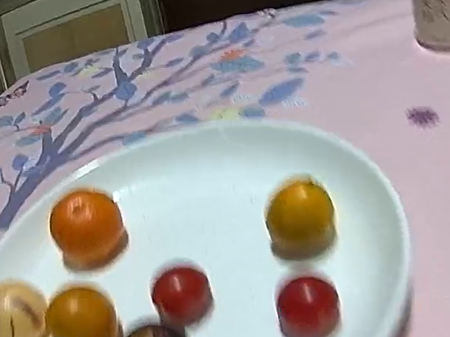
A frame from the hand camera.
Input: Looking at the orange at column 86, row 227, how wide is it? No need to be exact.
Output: Best guess: 4 centimetres.
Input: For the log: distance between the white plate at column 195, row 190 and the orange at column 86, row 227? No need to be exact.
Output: I'd say 8 centimetres.
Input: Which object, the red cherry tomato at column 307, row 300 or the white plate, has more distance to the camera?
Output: The white plate sits farther back.
